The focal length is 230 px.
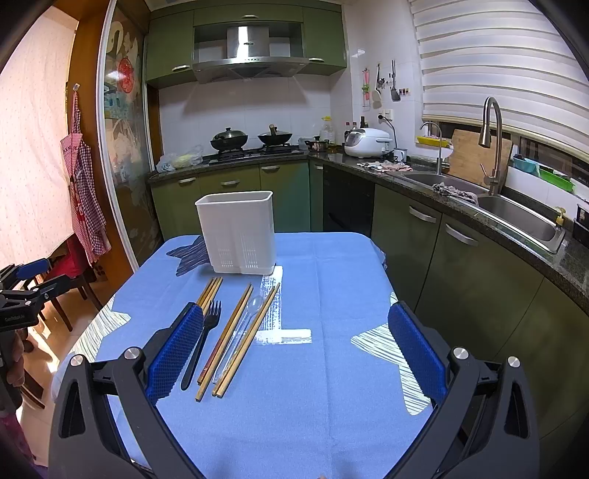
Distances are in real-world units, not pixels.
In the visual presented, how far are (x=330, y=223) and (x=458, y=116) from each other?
1149 millimetres

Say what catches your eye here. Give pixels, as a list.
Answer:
- clear spoon [254,303]

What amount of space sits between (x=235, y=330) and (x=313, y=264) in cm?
22.5

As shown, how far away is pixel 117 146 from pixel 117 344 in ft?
4.197

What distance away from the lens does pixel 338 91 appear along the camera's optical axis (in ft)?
6.065

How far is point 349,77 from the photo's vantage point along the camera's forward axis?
1602 mm

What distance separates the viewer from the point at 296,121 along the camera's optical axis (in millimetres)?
2064

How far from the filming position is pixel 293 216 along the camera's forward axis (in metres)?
1.937

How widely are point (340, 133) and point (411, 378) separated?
2207 millimetres

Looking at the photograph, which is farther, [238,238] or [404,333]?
[238,238]

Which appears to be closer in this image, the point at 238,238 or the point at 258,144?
the point at 238,238

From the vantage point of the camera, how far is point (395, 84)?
4.022 feet

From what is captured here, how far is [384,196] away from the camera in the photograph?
91.4 centimetres

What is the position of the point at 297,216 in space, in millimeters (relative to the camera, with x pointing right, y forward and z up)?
(44, 1942, 233)

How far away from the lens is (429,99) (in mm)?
1079

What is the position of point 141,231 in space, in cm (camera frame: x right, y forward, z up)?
(-103.2, 129.5, 7.9)

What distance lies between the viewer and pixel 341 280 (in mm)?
428

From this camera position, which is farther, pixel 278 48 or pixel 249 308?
pixel 278 48
